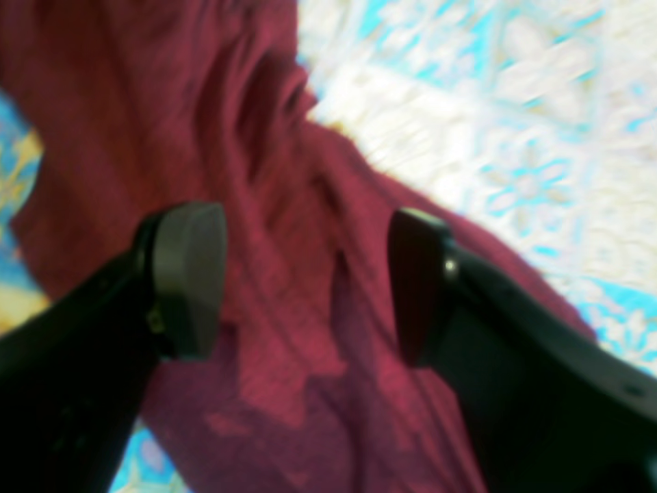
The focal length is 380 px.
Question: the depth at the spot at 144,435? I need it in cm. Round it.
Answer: 16 centimetres.

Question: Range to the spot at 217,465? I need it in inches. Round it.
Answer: 7 inches.

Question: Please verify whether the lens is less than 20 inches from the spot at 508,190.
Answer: Yes.

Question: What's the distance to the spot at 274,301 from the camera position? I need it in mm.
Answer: 179 millimetres.

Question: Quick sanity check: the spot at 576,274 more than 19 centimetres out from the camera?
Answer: Yes.

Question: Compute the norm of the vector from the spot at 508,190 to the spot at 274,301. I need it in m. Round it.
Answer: 0.15 metres.

